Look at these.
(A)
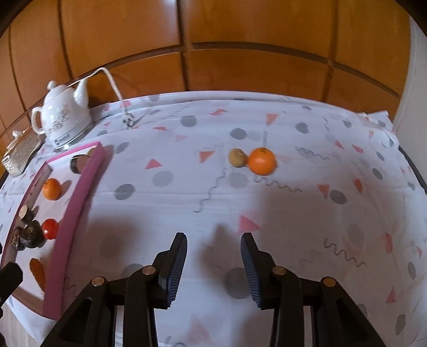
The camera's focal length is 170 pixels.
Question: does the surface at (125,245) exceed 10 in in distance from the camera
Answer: no

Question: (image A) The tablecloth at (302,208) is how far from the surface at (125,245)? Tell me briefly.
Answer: 8.6 in or so.

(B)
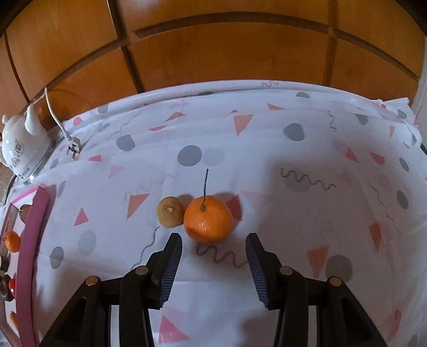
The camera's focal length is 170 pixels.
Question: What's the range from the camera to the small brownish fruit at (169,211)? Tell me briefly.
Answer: Looks like 5.7 in.

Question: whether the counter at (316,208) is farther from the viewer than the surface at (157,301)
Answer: yes

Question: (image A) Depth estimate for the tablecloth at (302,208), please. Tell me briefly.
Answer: That's 7.9 in.

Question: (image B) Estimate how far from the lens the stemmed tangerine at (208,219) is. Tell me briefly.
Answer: 5.0 in or so.

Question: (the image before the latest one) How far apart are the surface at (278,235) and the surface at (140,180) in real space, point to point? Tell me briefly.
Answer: I'd say 7.8 in.

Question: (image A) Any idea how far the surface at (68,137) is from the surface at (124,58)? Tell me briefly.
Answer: That's roughly 10.1 in.

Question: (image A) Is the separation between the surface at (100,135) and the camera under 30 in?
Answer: yes

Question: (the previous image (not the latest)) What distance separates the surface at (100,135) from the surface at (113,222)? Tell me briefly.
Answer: It's about 9.3 in.

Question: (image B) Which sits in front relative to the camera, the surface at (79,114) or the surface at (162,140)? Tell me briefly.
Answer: The closer one is the surface at (162,140).

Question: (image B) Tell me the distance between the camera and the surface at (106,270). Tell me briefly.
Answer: The camera is 5.0 in from the surface at (106,270).

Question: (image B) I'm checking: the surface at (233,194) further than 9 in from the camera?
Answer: no

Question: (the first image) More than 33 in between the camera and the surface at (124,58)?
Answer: no

